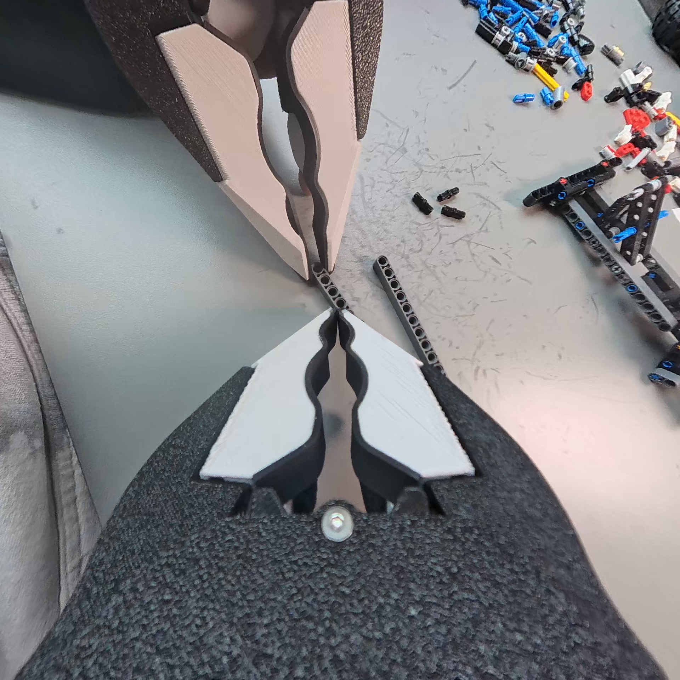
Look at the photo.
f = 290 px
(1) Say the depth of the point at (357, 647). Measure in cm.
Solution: 3.9 cm
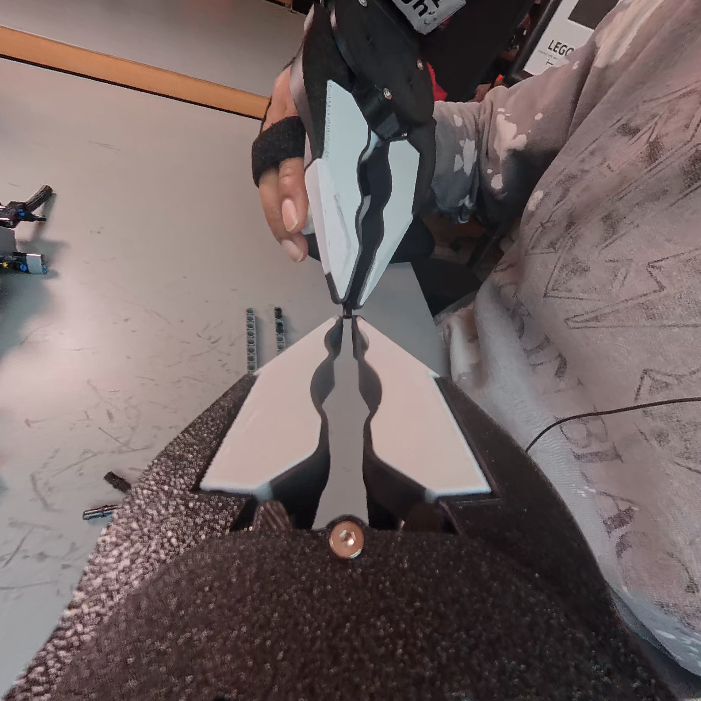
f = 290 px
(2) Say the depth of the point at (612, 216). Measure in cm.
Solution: 18.8 cm
